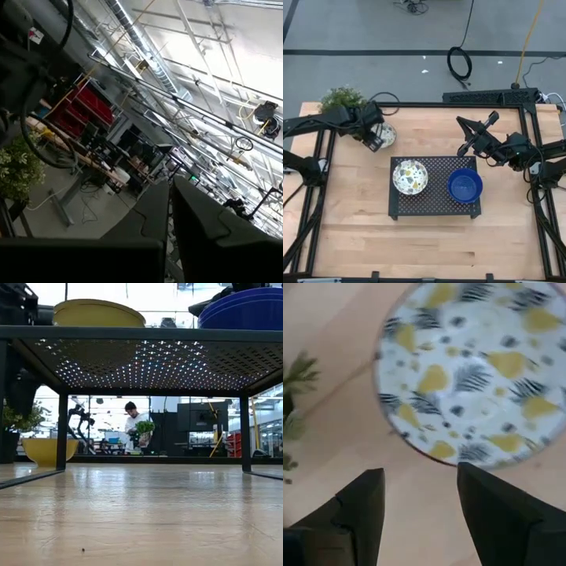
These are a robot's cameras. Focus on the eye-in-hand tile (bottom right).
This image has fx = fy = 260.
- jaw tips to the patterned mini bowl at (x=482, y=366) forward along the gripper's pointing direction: 3.9 in
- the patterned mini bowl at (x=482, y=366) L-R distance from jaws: right 2.2 in
